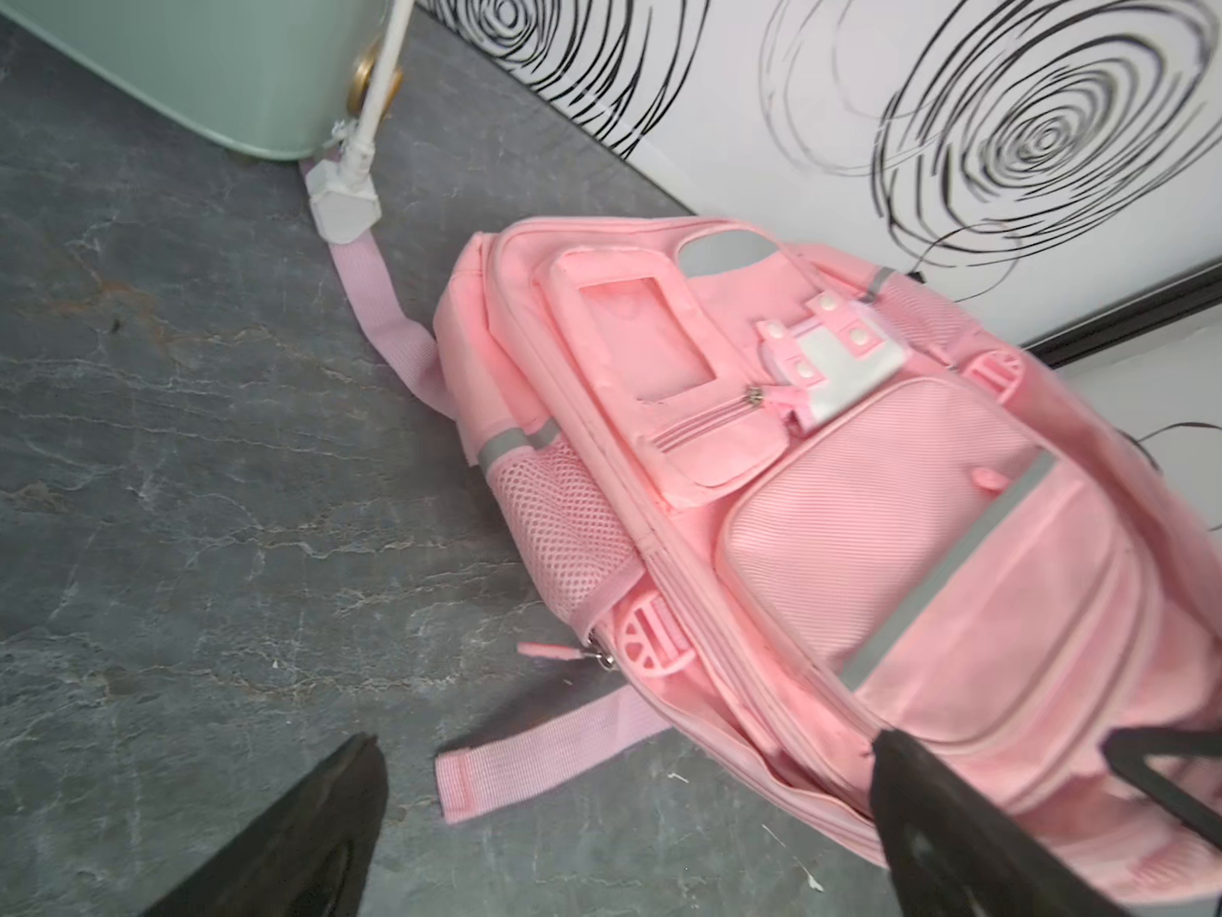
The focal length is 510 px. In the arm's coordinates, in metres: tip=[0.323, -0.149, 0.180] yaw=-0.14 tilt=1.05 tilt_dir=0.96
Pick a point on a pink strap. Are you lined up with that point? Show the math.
Pink strap: at (494, 775)
Spot straight below the gripper: (375, 728)
Error right in the picture ≈ 0.056 m
Error up in the picture ≈ -0.019 m
Picture right, in the arm's axes = (cos(yaw), sin(yaw)) = (cos(-0.14), sin(-0.14)) = (0.990, -0.140)
Picture up, in the arm's axes = (-sin(yaw), cos(yaw)) = (0.140, 0.990)
Move = error right · picture right + error up · picture up = 0.056 · (0.990, -0.140) + (-0.019) · (0.140, 0.990) = (0.053, -0.027) m
Goal = tip + move = (0.323, -0.149) + (0.053, -0.027) = (0.376, -0.176) m
Distance to move = √(0.053² + (-0.027)²) = 0.059 m
Lined up (within 0.02 m)? 0.059 ≥ 0.02, so no
